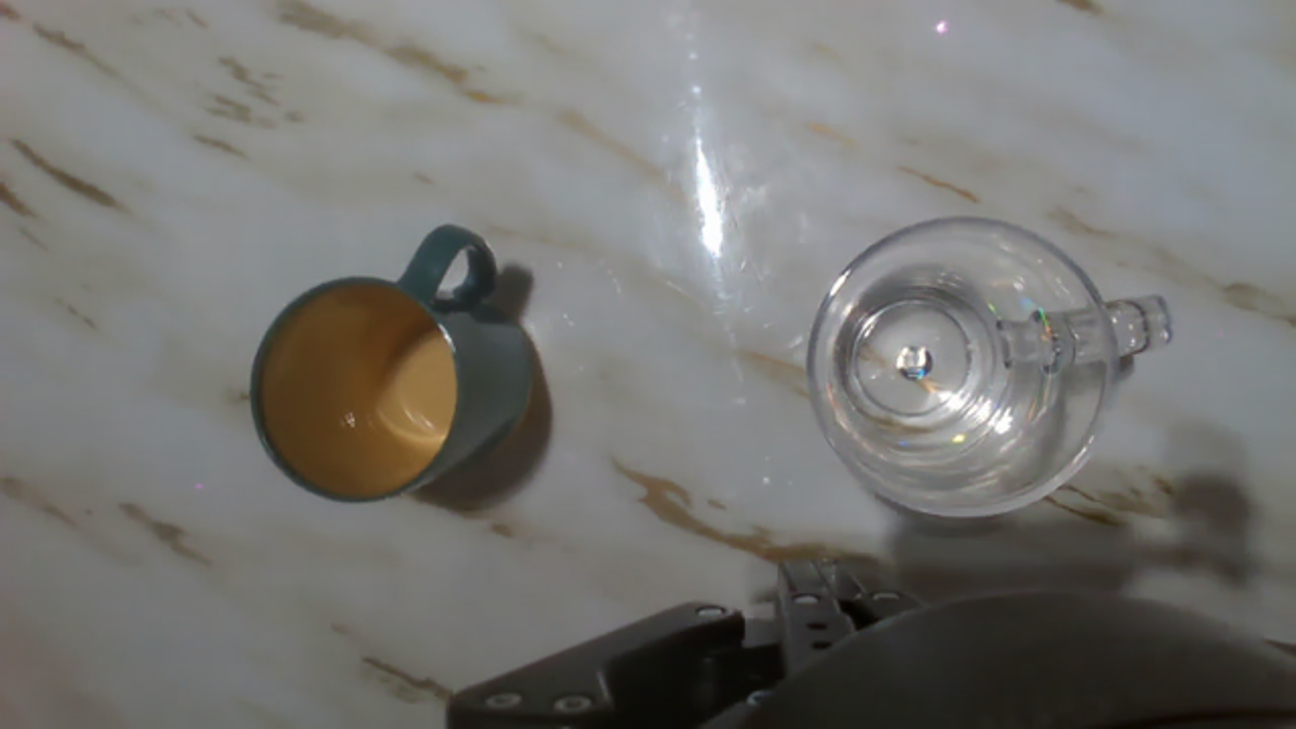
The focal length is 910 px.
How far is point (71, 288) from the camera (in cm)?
46.9
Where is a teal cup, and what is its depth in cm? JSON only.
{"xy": [393, 367], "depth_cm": 44.0}
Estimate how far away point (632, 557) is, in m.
0.432
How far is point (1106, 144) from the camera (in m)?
0.396
